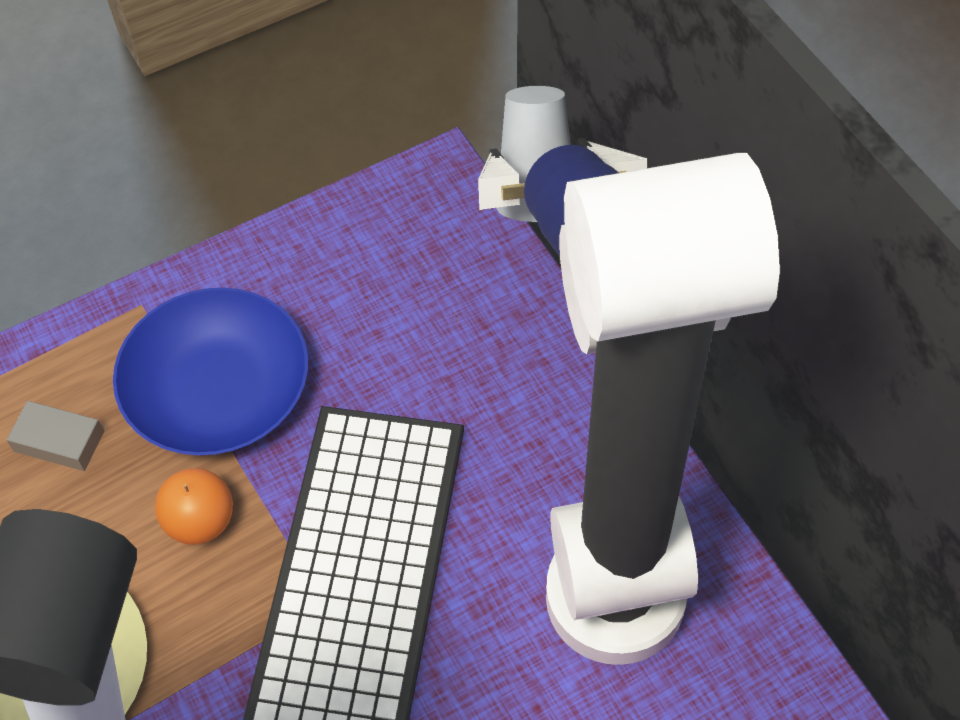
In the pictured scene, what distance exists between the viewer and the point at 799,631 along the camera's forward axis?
47.15 inches

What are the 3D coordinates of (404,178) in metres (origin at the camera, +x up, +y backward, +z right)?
(0.182, -1.450, -0.076)

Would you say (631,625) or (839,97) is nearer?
(839,97)

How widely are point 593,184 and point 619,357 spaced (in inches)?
4.70

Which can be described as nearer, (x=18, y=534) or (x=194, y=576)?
(x=18, y=534)

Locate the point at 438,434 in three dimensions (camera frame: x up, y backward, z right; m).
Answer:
(-0.066, -1.280, -0.037)

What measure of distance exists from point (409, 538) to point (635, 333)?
1.646 feet

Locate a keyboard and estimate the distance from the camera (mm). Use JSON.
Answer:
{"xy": [358, 570], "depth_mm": 1218}

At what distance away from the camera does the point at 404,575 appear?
3.976 ft

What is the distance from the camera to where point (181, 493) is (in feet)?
3.958

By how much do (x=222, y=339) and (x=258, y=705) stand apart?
1.172 feet

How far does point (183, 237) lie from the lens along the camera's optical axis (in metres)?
2.449

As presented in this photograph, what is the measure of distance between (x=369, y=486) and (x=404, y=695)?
0.188m

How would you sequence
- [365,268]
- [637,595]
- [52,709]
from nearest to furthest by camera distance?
[52,709] < [637,595] < [365,268]

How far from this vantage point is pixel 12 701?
117.4 centimetres

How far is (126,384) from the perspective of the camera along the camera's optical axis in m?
1.302

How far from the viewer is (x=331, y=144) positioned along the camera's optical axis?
2.547 m

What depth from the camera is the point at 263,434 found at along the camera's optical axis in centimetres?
126.2
